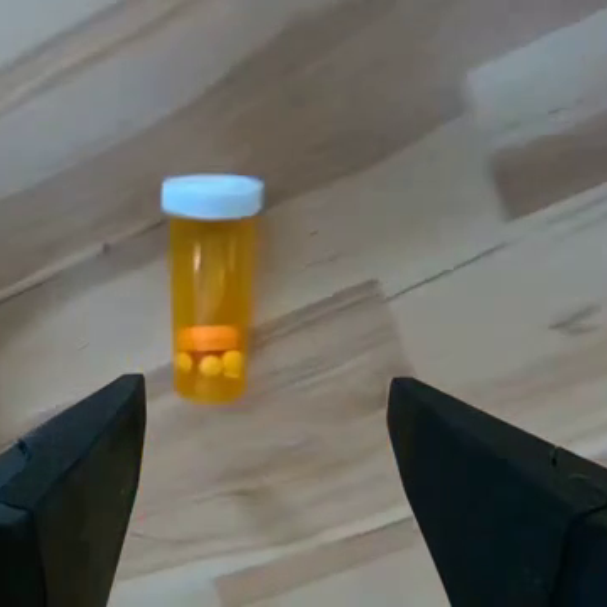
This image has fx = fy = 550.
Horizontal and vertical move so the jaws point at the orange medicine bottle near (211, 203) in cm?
1.4 left, 3.3 up
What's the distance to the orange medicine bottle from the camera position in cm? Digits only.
14.0
